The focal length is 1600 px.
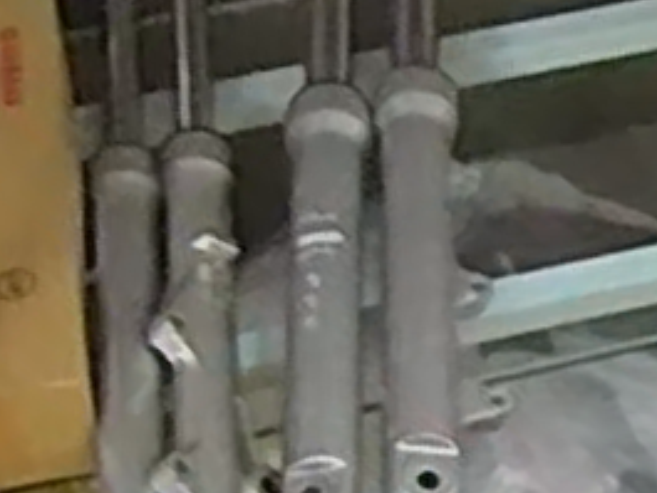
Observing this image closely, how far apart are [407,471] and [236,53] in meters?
0.414

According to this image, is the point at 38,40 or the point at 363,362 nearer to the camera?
the point at 363,362

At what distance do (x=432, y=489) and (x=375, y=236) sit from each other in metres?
0.176

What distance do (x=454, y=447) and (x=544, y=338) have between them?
0.537ft

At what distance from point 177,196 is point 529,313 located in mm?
216

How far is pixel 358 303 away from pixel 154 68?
0.888ft

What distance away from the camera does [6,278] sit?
851 mm

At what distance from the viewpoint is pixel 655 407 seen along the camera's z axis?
1129mm

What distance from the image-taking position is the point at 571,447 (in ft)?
3.560

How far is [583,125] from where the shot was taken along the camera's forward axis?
1.240 m

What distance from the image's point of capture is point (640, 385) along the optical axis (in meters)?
1.122

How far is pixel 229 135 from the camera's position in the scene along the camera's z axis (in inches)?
40.75

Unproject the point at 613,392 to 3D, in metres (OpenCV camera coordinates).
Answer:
(0.208, 0.106, 1.152)

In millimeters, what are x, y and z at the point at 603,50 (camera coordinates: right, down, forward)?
(191, -136, 1110)

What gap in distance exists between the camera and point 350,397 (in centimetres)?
87.6

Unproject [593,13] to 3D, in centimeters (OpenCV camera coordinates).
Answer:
(18.1, -15.9, 109.3)

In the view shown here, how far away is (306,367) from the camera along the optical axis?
0.880 metres

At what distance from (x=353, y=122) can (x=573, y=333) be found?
0.608 ft

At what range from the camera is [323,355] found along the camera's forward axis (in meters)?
0.880
